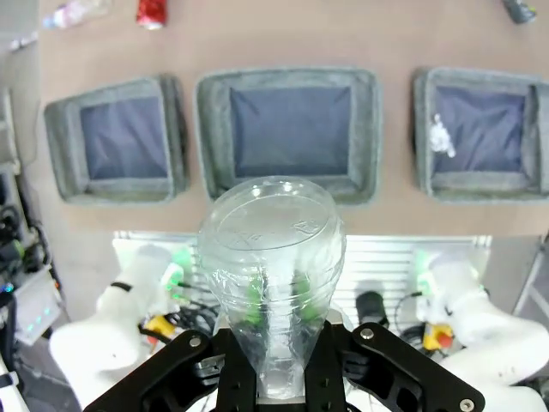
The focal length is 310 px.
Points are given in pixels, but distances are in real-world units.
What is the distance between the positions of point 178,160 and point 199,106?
0.111 metres

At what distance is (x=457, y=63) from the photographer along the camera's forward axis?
448 millimetres

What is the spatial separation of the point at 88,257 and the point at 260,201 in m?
2.193

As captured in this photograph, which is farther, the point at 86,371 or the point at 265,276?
the point at 86,371

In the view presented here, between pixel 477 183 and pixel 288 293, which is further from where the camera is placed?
pixel 477 183

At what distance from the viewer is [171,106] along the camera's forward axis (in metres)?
0.496

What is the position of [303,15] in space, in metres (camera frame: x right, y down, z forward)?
(0.053, -0.334, 0.456)

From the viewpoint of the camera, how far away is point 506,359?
402 mm

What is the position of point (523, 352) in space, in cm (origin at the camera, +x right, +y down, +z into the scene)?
(46.5, 25.7, 40.0)

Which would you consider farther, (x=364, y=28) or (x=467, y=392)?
(x=364, y=28)

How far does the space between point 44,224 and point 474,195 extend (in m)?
2.435

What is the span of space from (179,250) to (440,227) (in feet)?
2.101

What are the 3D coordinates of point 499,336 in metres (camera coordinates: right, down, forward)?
(0.436, 0.237, 0.454)

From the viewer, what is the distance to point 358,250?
0.766 metres

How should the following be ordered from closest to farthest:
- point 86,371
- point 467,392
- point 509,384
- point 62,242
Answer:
point 467,392 < point 509,384 < point 86,371 < point 62,242

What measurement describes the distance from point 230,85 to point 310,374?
19.79 inches

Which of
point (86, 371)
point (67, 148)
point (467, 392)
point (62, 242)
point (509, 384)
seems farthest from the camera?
point (62, 242)

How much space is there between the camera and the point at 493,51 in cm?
42.2

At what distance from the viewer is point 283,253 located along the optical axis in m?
0.084

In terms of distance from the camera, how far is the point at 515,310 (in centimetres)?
160.2

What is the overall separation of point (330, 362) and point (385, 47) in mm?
526

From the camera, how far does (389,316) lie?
2.729 ft

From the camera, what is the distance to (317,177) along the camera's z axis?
21.90 inches
